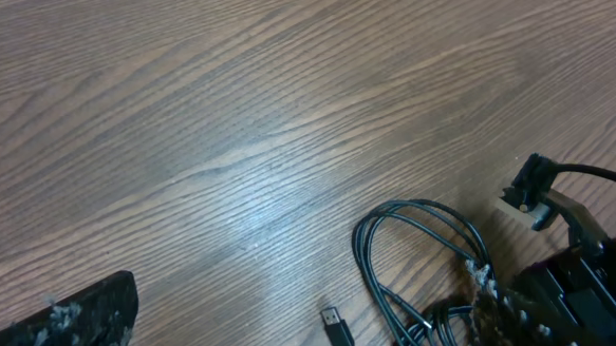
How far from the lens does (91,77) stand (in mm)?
304

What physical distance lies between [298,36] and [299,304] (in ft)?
0.85

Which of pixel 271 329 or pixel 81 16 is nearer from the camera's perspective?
pixel 271 329

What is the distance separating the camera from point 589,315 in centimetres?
19.9

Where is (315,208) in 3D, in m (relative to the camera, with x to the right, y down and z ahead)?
(0.007, 0.031, 0.308)

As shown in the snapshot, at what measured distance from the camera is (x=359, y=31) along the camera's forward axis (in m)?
0.37

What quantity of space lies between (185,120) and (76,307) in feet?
0.84

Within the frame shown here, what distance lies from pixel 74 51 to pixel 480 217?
1.347ft

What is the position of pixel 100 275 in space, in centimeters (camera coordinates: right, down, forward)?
(-15.8, 7.8, 26.2)

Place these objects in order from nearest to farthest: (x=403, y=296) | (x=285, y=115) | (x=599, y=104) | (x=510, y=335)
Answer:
(x=510, y=335), (x=403, y=296), (x=285, y=115), (x=599, y=104)

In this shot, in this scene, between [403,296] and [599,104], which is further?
[599,104]

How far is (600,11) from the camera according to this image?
45.6 centimetres

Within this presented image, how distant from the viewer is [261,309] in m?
0.28

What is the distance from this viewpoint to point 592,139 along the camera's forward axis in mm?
390

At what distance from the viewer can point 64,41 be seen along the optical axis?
30.9cm

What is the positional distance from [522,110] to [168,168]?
379 mm

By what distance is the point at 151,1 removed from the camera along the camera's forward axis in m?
0.34

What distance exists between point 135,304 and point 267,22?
321 mm

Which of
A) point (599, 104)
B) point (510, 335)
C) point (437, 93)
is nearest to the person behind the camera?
point (510, 335)

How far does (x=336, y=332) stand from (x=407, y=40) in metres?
0.31

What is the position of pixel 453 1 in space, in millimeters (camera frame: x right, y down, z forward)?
(177, -208, 410)

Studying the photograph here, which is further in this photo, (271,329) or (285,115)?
(285,115)

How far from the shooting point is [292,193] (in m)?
0.31
